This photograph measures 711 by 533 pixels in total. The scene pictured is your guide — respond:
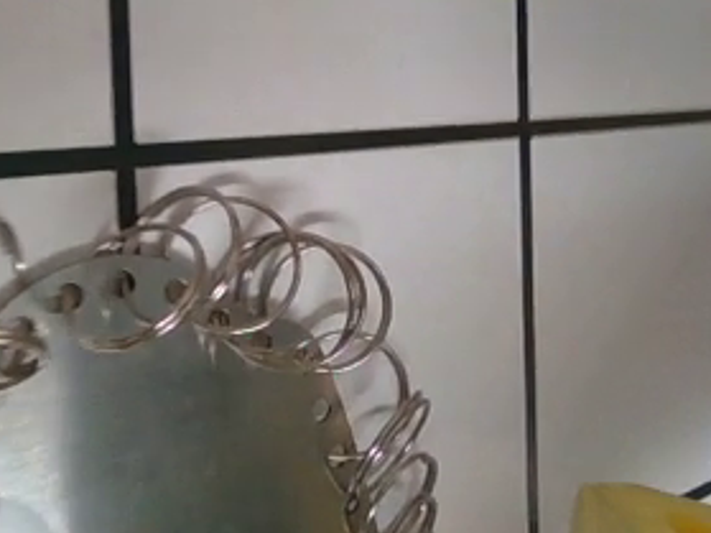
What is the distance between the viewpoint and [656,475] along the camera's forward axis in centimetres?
27.1

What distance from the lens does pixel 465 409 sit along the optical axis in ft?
0.71

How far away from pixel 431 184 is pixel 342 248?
26 mm

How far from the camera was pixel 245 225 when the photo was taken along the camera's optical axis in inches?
6.82

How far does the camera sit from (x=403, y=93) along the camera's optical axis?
0.643ft

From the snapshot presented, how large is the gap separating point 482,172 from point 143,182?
8.2 cm

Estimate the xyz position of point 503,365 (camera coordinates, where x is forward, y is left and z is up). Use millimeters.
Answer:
(224, -31, -21)

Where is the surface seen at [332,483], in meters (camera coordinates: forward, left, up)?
(0.193, 0.005, -0.040)

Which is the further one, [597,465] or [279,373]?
[597,465]

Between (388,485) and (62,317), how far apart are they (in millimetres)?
80

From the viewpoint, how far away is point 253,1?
6.68 inches

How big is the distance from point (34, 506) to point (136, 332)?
0.099 feet

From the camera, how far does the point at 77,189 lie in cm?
15.0

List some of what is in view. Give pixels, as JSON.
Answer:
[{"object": "keyring", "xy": [202, 488]}]

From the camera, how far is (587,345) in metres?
0.24

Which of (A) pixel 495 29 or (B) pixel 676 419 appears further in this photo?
(B) pixel 676 419

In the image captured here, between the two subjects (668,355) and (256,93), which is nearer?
(256,93)

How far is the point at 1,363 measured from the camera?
0.476 feet
